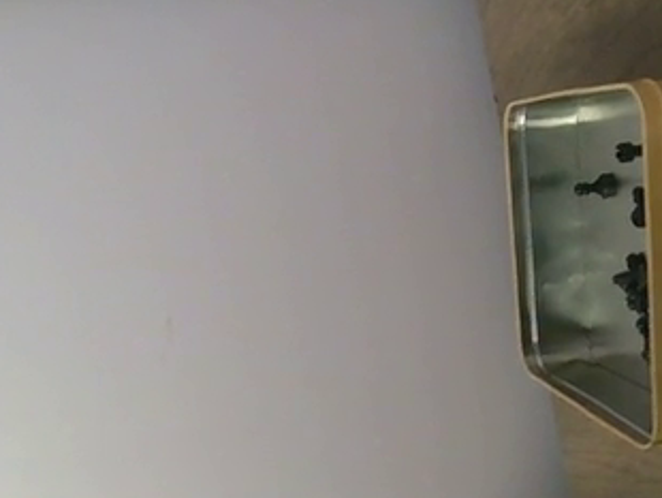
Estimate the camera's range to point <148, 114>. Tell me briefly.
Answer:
About 75.4 centimeters.
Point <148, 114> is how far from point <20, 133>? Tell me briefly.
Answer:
Best guess: 10.6 centimeters.
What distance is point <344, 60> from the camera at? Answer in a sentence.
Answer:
I'd estimate 78.4 centimeters.
